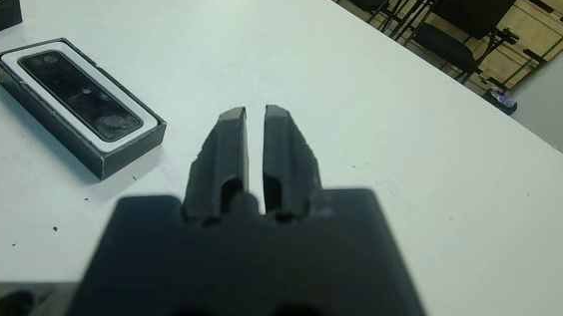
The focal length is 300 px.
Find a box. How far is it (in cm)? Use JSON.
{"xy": [85, 108], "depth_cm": 18.3}
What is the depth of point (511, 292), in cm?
23.7
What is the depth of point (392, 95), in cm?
40.6
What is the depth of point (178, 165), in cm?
20.5
